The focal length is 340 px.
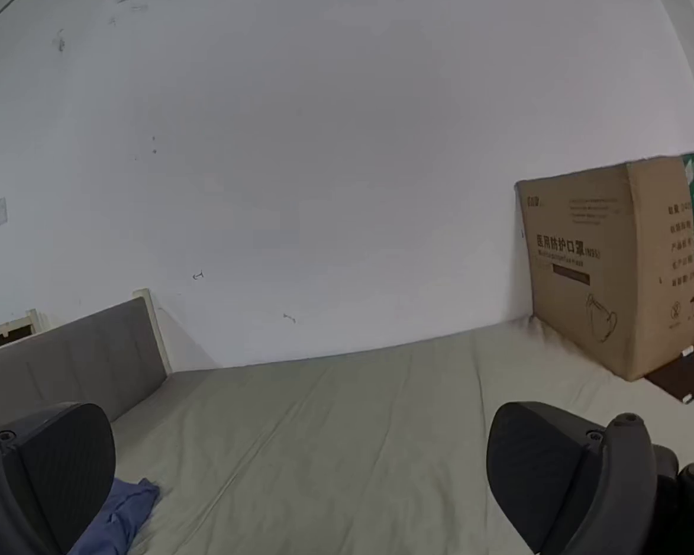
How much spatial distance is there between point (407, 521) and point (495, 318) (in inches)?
36.31

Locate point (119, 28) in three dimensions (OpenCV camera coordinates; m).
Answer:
(-1.057, -1.196, 1.042)

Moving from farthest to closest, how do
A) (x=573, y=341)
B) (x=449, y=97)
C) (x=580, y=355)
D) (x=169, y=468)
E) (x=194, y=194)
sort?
(x=194, y=194) → (x=449, y=97) → (x=573, y=341) → (x=580, y=355) → (x=169, y=468)

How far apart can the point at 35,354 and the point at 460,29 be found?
179.7 cm

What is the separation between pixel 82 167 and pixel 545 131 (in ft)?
6.594

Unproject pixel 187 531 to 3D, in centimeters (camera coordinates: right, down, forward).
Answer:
(-26.5, 47.2, 45.3)

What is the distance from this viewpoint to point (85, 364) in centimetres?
82.0

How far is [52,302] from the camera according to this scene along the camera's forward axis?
1.302 meters

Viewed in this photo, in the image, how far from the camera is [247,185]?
3.830ft

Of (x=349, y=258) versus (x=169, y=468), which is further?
(x=349, y=258)

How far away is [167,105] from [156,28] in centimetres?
42.4

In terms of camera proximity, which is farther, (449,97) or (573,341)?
(449,97)

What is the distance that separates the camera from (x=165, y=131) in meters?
1.138

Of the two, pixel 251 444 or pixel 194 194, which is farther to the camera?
pixel 194 194

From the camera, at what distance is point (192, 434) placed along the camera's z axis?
796 millimetres

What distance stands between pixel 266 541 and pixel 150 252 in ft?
3.887

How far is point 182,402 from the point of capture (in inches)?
39.33

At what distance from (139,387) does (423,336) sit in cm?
108.9

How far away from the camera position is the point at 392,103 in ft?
3.581

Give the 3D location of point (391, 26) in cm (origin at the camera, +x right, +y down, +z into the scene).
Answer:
(20.3, -93.3, 103.1)

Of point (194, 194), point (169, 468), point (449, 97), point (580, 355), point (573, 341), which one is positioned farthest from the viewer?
point (194, 194)

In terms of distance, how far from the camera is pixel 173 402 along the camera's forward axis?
1.001 meters

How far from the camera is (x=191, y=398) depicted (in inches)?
40.20
